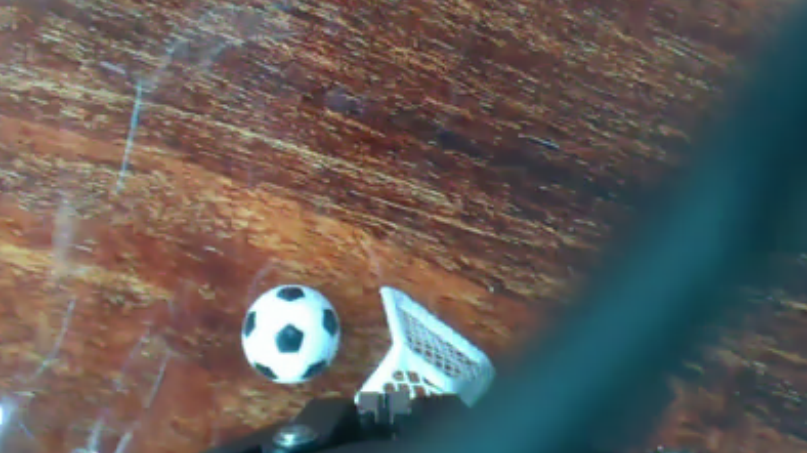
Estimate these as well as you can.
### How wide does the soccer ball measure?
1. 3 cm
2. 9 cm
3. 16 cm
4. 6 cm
1. 3 cm

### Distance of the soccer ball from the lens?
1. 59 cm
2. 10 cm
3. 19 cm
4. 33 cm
4. 33 cm

